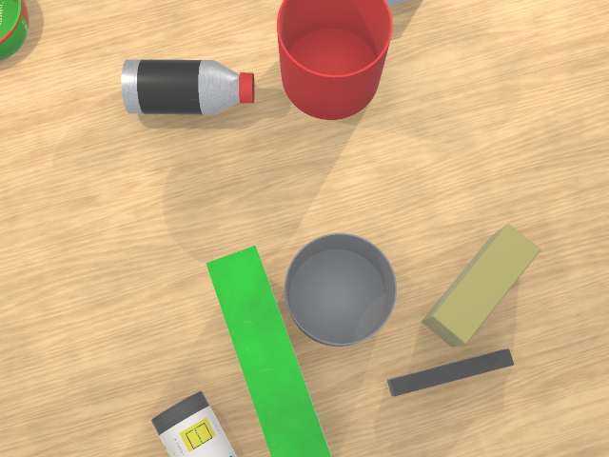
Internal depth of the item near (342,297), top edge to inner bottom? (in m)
0.060 m
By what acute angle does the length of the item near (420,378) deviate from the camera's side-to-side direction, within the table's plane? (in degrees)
14°
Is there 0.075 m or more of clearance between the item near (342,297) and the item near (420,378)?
no
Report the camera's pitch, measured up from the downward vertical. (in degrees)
13°
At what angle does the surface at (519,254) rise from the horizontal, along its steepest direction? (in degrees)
0°
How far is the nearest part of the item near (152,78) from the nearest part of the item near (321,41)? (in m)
0.027 m
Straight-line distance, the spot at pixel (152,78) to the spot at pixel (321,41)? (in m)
0.182 m
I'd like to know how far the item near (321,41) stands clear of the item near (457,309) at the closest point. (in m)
0.182 m
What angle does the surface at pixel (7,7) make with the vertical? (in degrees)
90°
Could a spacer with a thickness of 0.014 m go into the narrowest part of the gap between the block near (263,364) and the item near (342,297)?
no
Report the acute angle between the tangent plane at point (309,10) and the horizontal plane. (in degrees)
90°
